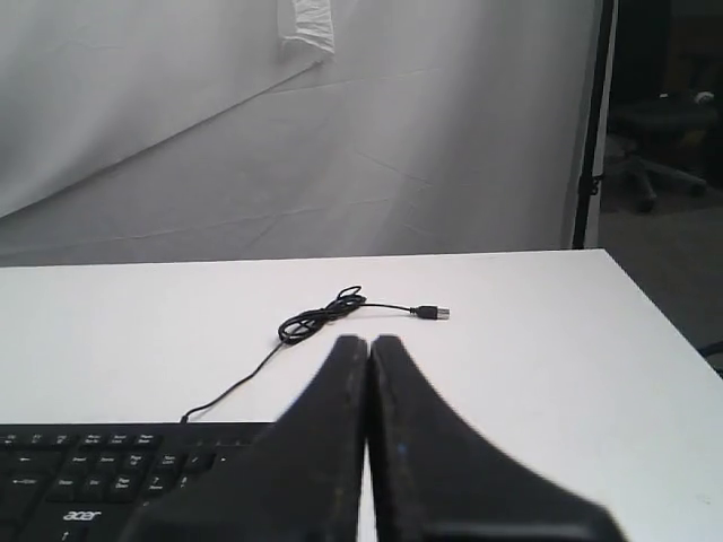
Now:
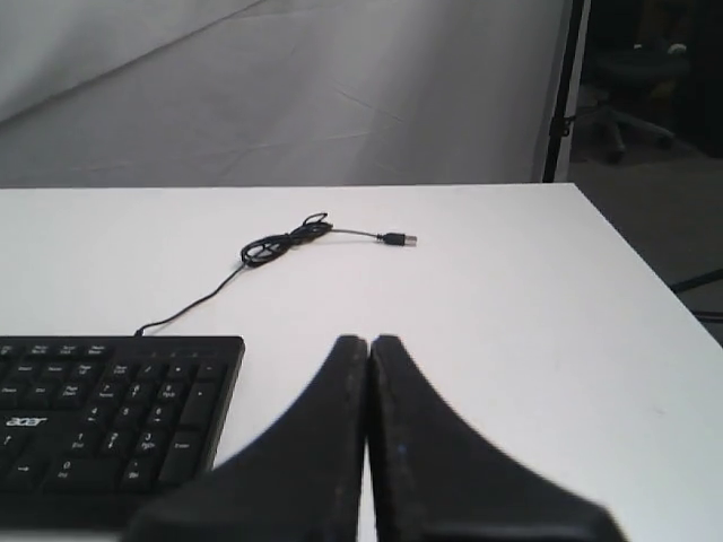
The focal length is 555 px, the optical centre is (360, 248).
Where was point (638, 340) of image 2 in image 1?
[680, 422]
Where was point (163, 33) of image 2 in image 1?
[202, 110]
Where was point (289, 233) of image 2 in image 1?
[324, 308]
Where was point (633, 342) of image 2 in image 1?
[674, 424]
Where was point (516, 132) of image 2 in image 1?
[544, 192]
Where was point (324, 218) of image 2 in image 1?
[358, 291]
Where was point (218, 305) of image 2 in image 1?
[258, 386]
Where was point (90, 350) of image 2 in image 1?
[140, 439]
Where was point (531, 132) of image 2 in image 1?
[559, 192]
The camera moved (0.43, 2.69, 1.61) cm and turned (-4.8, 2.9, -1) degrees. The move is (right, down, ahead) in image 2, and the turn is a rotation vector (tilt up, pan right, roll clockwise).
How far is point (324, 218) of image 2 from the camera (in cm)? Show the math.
Match in image 1: (358, 291)
Lens distortion: small
Corrected for the turn = (358, 291) rotated by (4.8, -2.9, 1) degrees = (330, 244)
Parallax in y = 244 − 218 = 26 px
Pixels from centre = 244 − 248 = -4 px
Depth = (focal length × move down − pixels from centre × move ahead) / parallax = (555 × 2.69 − (-4) × 1.61) / 26 = (1492.95 − (-6.44)) / 26 = 1499.39 / 26 = 57.7 cm
